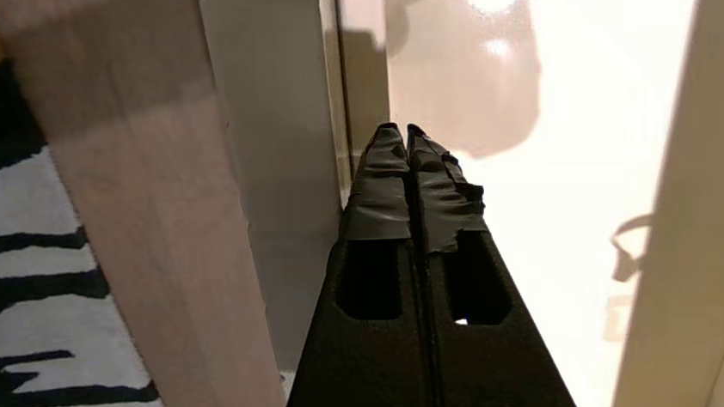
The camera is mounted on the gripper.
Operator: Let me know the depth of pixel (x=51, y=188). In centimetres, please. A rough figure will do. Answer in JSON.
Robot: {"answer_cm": 57}
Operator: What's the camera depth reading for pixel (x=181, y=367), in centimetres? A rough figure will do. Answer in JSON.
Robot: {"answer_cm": 73}
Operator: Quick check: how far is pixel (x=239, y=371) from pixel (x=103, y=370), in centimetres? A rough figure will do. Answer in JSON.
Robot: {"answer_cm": 17}
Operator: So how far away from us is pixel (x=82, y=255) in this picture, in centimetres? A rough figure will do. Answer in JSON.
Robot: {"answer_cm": 62}
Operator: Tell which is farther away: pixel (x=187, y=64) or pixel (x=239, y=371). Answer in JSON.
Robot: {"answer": "pixel (x=239, y=371)"}
